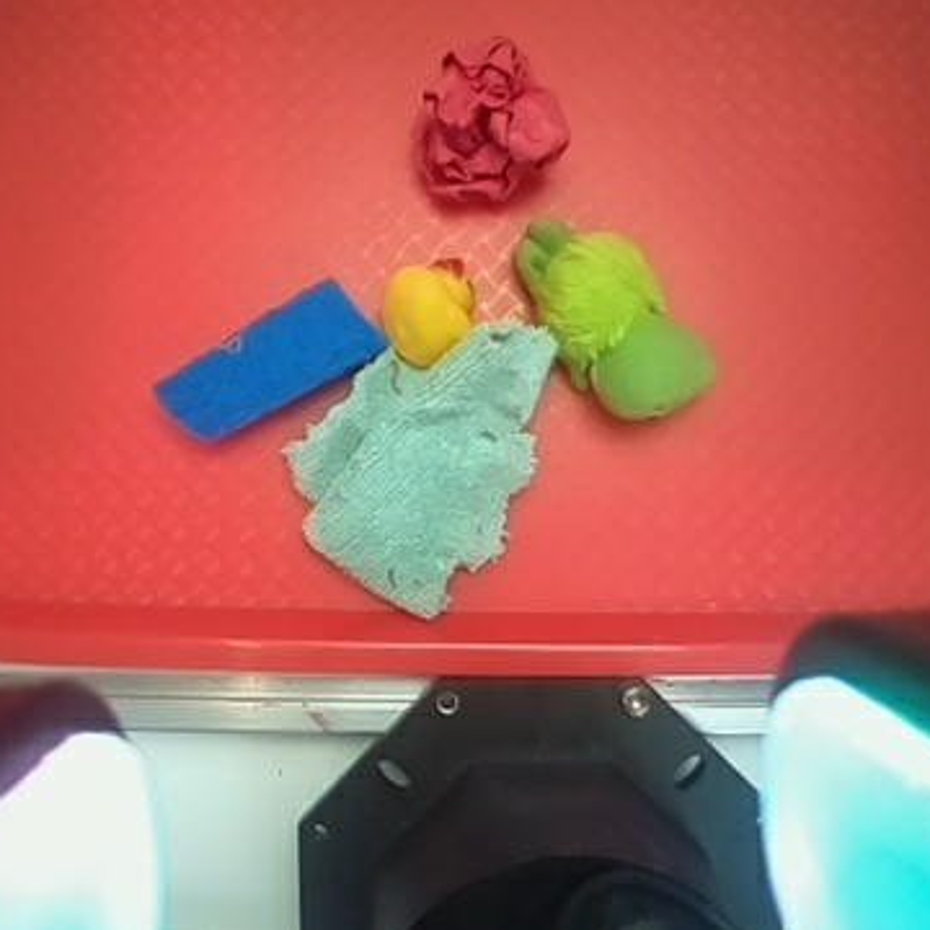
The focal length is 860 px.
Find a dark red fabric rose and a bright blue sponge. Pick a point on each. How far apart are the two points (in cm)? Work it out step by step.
Dark red fabric rose: at (489, 120), depth ≈ 26.1 cm
Bright blue sponge: at (272, 360), depth ≈ 26.6 cm
Offset in the image plane ≈ 10.0 cm
Depth offset = 26.6 − 26.1 = 0.5 cm
Straight-line distance = √(offset in the image plane² + depth offset²) = √(10.0² + 0.5²) = 10.0 cm
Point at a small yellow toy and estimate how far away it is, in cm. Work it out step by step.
Pixel: (427, 313)
Edges: (381, 321), (475, 308)
Apparent span = √((475 − 381)² + (321 − 308)²) = 95 px
True span ≈ 3.0 cm
Distance = focal length × true span / apparent span = 860 × 3.0 / 95 = 27.2 cm
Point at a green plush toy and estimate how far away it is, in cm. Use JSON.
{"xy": [616, 324], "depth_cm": 25.4}
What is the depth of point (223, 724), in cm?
28.1
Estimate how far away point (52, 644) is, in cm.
26.8
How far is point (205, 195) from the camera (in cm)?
29.0
